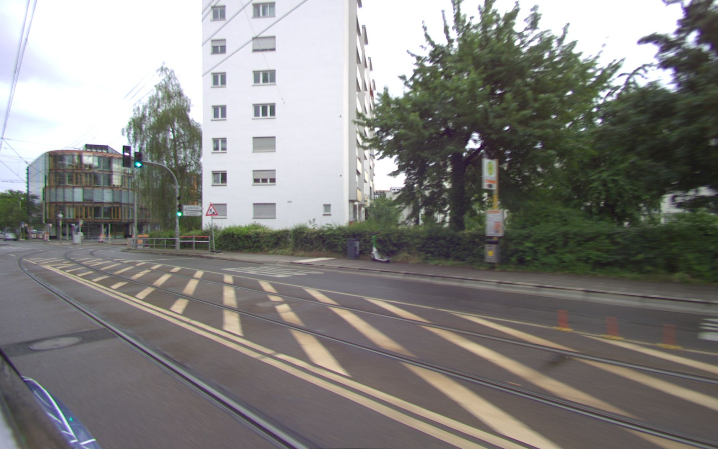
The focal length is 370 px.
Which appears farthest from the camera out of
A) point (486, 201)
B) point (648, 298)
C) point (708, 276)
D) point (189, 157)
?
point (189, 157)

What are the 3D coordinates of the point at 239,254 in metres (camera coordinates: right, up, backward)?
(-7.02, -1.86, -23.06)

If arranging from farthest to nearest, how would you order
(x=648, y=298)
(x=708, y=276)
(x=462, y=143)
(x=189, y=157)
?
1. (x=189, y=157)
2. (x=462, y=143)
3. (x=708, y=276)
4. (x=648, y=298)

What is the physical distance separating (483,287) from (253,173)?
25.6 meters

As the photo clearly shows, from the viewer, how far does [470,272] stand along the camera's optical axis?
11.7 metres

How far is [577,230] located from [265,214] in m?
25.1

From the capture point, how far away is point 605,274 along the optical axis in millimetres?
10229

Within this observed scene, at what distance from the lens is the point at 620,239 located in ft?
33.2

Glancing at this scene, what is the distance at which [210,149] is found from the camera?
3220cm

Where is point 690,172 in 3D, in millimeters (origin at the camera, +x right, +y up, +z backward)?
(7882, 1153, -8723)

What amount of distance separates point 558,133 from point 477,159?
134 inches

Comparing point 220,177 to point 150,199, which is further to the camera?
point 150,199

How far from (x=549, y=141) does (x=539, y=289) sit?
832 cm

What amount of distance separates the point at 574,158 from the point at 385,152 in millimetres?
9212

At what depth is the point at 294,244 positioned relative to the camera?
19.8 metres

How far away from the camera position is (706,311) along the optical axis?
689 centimetres

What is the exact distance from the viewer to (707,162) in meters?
8.46

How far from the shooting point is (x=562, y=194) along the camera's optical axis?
57.5ft

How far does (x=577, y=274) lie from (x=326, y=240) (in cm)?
1099

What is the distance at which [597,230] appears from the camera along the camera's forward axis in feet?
34.6

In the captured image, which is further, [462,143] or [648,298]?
[462,143]

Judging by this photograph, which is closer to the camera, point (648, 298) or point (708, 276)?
point (648, 298)

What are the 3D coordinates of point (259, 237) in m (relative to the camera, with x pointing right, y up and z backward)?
(-5.53, -0.81, -21.88)
